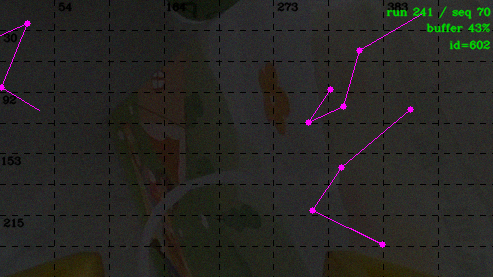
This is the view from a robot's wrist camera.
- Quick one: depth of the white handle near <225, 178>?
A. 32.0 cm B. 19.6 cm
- B.
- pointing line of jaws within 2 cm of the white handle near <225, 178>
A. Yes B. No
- B.
